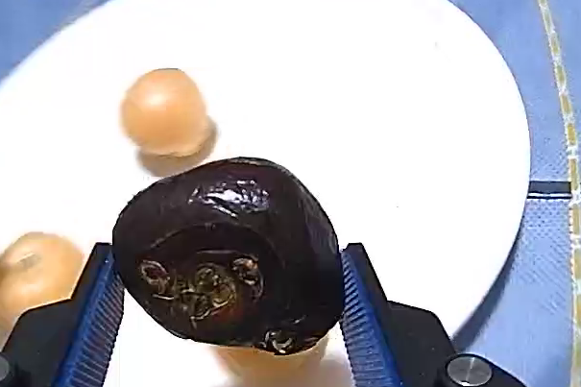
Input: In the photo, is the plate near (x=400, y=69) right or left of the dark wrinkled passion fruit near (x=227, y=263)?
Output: right
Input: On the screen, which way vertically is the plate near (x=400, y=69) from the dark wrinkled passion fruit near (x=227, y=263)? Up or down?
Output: up
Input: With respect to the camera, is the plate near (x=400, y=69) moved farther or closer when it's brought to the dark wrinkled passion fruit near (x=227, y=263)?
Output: closer
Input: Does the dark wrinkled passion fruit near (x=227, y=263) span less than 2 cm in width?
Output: Nope.
